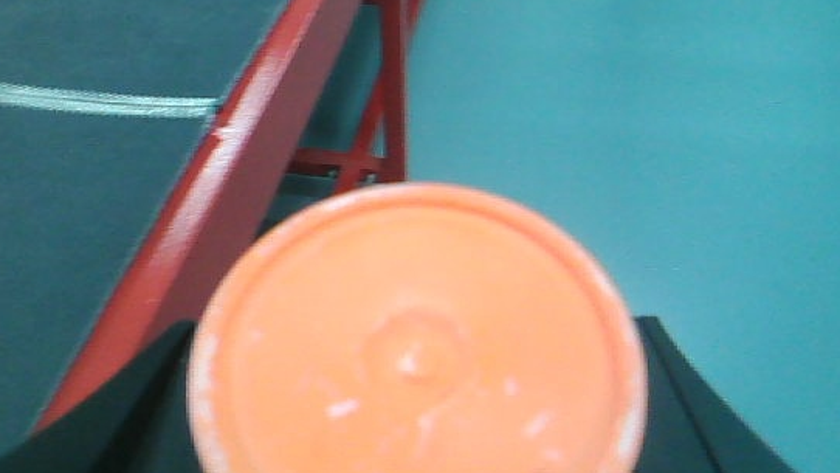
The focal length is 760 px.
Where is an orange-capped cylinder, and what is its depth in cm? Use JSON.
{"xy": [414, 363], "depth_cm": 9.3}
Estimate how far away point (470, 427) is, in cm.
8.9
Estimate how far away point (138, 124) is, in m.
0.643
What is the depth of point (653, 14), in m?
2.158
